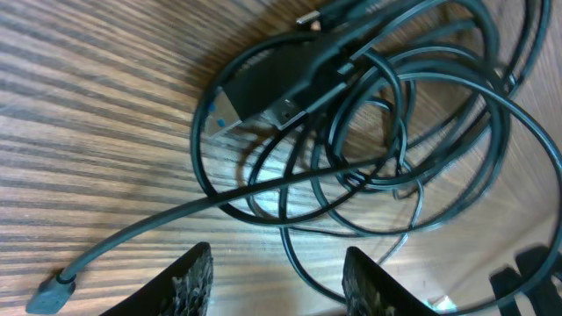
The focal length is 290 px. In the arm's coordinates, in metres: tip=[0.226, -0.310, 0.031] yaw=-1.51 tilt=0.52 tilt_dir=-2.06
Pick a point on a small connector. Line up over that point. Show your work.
Small connector: at (55, 290)
Spot straight below the gripper: (235, 176)
Error right in the picture ≈ -0.082 m
Error up in the picture ≈ -0.029 m
Picture right, in the arm's axes = (cos(yaw), sin(yaw)) = (cos(-1.51), sin(-1.51)) = (0.061, -0.998)
Picture up, in the arm's axes = (-sin(yaw), cos(yaw)) = (0.998, 0.061)
Move = error right × picture right + error up × picture up = -0.082 × (0.061, -0.998) + (-0.029) × (0.998, 0.061) = (-0.034, 0.080) m
Target = tip + move = (0.226, -0.310) + (-0.034, 0.080) = (0.192, -0.230) m
Distance to move = √((-0.034)² + 0.080²) = 0.087 m
Lined up before moving (within 0.02 m)? 0.087 ≥ 0.02, so no
